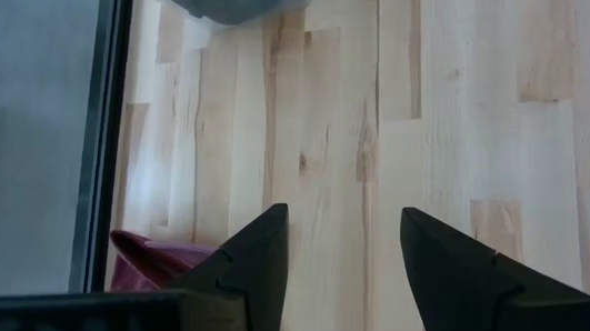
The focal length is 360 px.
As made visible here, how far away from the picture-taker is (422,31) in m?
0.368

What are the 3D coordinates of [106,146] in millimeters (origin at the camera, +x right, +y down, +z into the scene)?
(-259, -27, 508)

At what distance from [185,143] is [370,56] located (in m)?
0.256

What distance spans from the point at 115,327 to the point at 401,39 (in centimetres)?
39.4

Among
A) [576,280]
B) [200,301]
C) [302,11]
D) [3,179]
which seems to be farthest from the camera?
[3,179]

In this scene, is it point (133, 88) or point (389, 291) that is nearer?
point (389, 291)

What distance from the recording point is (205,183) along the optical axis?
0.453 meters

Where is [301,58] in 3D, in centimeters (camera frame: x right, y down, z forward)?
(0.8, -12.6, 42.0)

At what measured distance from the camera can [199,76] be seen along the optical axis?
474mm

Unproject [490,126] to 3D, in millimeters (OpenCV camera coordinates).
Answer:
(189, -38, 334)

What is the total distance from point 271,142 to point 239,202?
8.1cm

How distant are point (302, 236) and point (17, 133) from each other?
213.0 centimetres

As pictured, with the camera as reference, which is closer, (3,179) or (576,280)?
(576,280)

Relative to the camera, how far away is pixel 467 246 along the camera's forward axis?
0.251 ft

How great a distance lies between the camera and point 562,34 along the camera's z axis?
0.317 m

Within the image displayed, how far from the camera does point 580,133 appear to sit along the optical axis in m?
0.304

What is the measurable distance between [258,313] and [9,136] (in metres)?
2.406

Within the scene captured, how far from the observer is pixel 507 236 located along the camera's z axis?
319mm

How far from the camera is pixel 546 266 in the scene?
305 mm

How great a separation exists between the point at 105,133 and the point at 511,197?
1.656 ft

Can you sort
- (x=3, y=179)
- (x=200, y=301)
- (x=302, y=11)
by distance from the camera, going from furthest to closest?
1. (x=3, y=179)
2. (x=302, y=11)
3. (x=200, y=301)

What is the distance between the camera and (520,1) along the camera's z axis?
334 millimetres

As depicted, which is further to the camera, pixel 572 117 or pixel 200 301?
pixel 572 117
